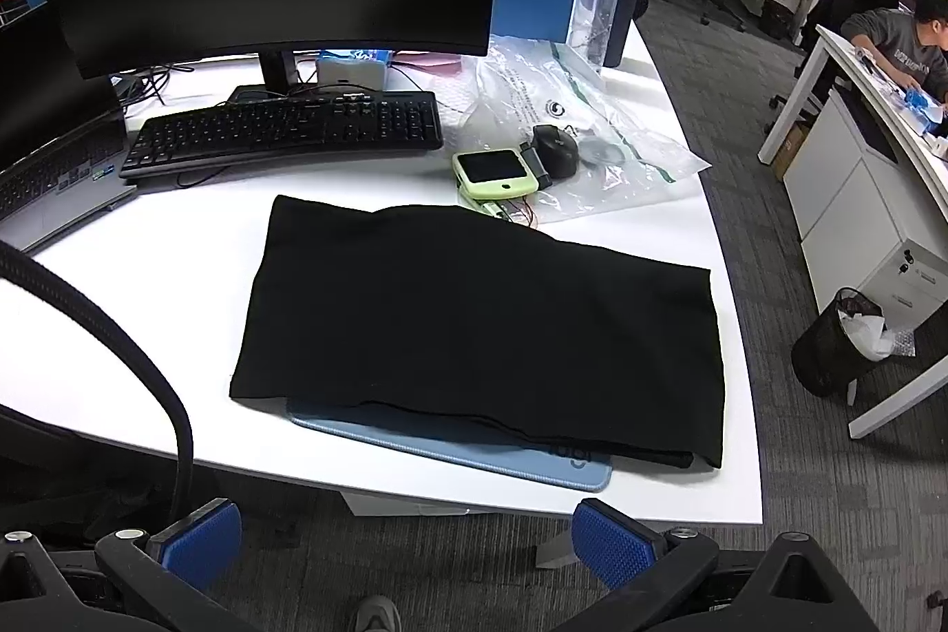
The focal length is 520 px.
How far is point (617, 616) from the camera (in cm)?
6.6
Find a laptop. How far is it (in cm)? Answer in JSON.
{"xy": [25, 152], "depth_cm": 61.3}
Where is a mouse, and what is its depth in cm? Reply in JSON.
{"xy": [555, 149], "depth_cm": 57.6}
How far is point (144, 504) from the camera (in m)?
0.553
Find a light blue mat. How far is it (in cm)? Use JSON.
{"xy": [459, 451], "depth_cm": 43.3}
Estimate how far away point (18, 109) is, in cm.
54.4
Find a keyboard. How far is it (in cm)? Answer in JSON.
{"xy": [280, 128], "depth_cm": 59.6}
